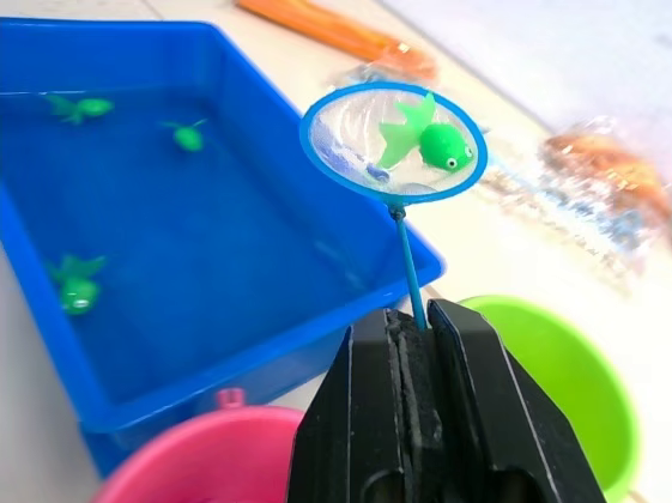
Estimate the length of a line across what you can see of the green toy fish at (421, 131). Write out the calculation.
Physical span: about 3.3 cm
Edges: (379, 129), (461, 133)
Apparent span = sqrt((461 - 379)^2 + (133 - 129)^2) = 82 px
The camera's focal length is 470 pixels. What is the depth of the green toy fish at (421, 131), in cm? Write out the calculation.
Distance from the camera = focal length * physical span / apparent span = 470 * 3.3 / 82 = 18.9 cm
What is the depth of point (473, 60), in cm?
68.8
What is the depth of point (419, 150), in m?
0.19
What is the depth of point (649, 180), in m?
0.56
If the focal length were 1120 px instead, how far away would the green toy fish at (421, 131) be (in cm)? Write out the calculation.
Distance from the camera = focal length * physical span / apparent span = 1120 * 3.3 / 82 = 45.1 cm
